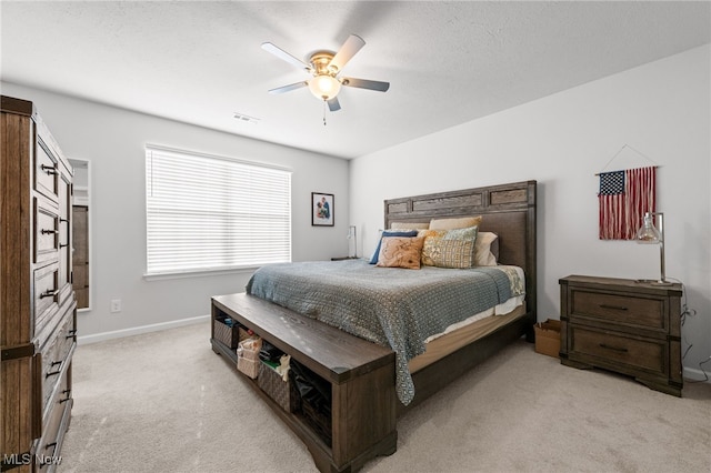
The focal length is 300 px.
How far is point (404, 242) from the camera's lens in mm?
3037

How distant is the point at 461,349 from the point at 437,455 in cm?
78

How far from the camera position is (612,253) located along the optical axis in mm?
2627

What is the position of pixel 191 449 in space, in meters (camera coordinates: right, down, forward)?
(-0.83, 1.08, 1.54)

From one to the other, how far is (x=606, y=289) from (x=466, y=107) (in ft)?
6.99

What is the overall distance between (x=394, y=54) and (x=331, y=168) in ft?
9.68

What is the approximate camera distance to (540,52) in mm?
2258

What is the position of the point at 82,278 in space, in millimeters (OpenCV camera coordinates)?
(-2736, 418, 3027)

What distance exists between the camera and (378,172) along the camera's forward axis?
483cm

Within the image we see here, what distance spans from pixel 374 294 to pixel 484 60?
203 centimetres

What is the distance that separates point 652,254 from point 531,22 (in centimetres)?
204

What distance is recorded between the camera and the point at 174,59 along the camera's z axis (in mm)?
2303

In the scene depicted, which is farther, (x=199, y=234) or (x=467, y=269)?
(x=199, y=234)

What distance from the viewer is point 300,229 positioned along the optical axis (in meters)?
4.74

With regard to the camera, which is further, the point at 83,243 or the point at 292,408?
the point at 83,243

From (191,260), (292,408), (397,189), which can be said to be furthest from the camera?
(397,189)

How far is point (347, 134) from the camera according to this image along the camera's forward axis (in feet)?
13.3

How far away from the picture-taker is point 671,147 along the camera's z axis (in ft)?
7.66

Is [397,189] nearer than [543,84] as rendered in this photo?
No

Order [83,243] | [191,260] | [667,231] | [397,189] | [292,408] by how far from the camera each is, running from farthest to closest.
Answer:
[397,189] → [191,260] → [83,243] → [667,231] → [292,408]

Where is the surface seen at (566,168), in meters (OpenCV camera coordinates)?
(2.02, -0.65, 2.89)

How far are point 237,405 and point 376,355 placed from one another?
3.50 feet

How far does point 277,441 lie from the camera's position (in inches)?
62.7
